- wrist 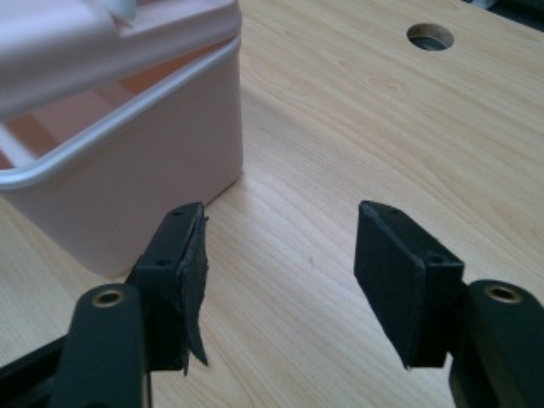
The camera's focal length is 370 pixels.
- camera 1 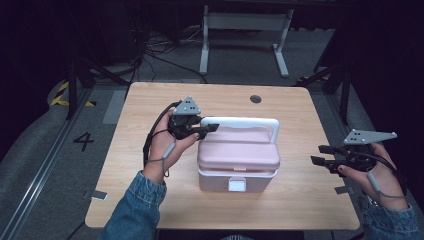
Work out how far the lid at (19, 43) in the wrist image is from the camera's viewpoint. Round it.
12 centimetres
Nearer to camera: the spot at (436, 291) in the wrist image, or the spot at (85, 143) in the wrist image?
the spot at (436, 291) in the wrist image
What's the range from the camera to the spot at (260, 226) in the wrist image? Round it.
29 centimetres
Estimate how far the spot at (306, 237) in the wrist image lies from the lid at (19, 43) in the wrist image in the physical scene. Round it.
21 centimetres
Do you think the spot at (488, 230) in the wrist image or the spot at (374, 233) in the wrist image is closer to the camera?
the spot at (374, 233) in the wrist image
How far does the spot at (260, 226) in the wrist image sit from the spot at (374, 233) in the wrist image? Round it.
20 centimetres
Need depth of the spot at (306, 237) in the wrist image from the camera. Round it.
28 centimetres
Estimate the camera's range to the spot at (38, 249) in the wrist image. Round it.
27 centimetres
